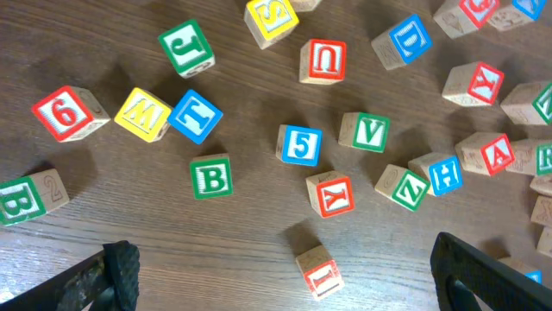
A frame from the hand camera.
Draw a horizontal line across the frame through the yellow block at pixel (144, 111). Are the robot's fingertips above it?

no

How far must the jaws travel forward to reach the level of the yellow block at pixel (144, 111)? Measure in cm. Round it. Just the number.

13

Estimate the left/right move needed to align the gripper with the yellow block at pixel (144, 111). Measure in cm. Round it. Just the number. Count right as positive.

-10

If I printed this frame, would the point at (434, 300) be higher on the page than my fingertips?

no

